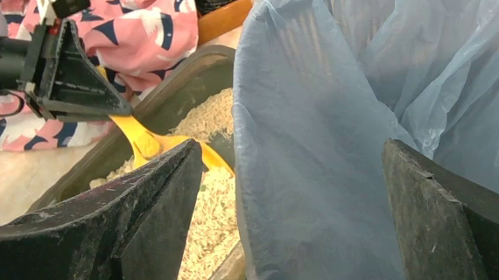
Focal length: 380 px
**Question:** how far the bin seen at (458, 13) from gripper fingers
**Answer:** Around 145 mm, I'd say.

